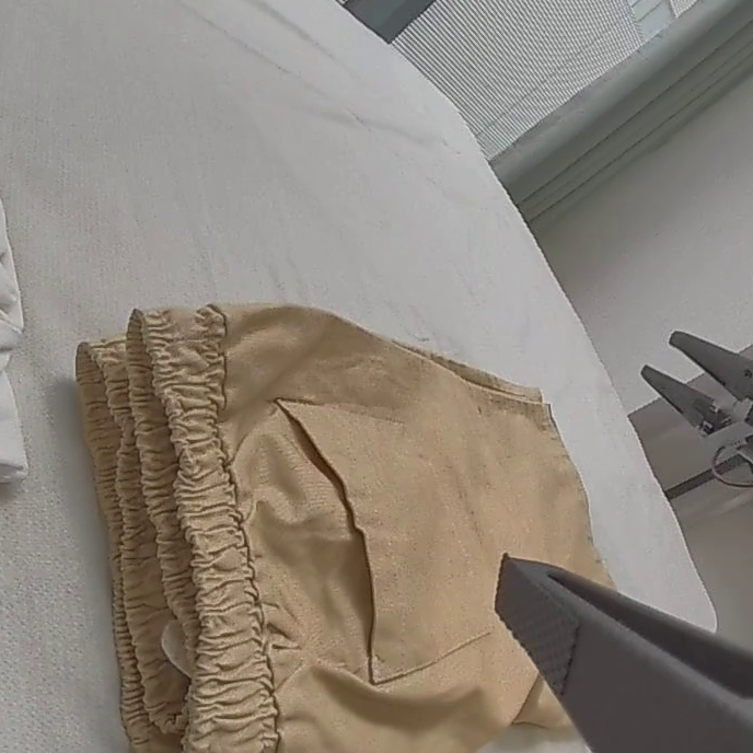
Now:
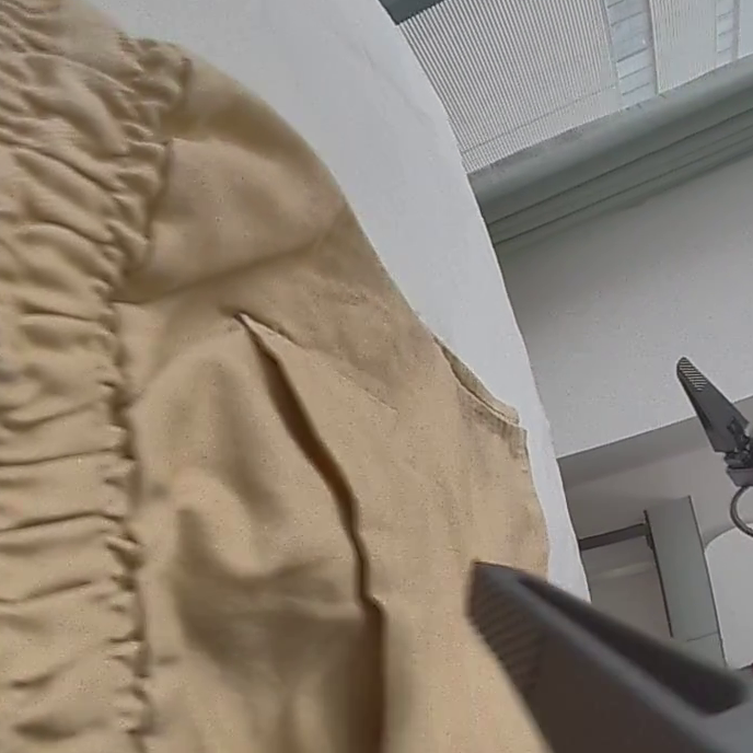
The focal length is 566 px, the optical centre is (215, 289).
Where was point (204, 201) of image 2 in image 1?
[243, 371]
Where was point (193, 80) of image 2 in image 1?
[228, 323]
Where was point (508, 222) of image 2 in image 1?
[543, 193]
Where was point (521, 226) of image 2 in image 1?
[557, 193]
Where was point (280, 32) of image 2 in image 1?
[278, 150]
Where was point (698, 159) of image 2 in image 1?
[713, 84]
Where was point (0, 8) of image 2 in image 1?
[151, 330]
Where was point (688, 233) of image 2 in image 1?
[721, 158]
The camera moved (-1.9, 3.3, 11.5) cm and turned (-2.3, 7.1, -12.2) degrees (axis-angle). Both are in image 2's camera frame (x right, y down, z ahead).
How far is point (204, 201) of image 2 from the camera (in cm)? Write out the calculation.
Match in image 1: (243, 371)
Lens distortion: small
With the camera's turn undone = (243, 371) rotated by (2.3, -7.1, 12.2) degrees = (158, 345)
Disparity in y = 345 - 201 = 144 px
Pixels from centre = 345 - 289 = 56 px
Depth = (focal length * move down - pixels from centre * move ahead) / disparity = (566 * 3.3 - 56 * 11.5) / 144 = (1867.8 - 644) / 144 = 1223.8 / 144 = 8.5 cm
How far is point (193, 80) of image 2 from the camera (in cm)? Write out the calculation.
Match in image 1: (228, 323)
Lens distortion: small
With the camera's turn undone = (228, 323) rotated by (2.3, -7.1, 12.2) degrees = (153, 295)
Disparity in y = 295 - 80 = 215 px
Pixels from centre = 295 - 289 = 6 px
Depth = (focal length * move down - pixels from centre * move ahead) / disparity = (566 * 3.3 - 6 * 11.5) / 215 = (1867.8 - 69) / 215 = 1798.8 / 215 = 8.4 cm
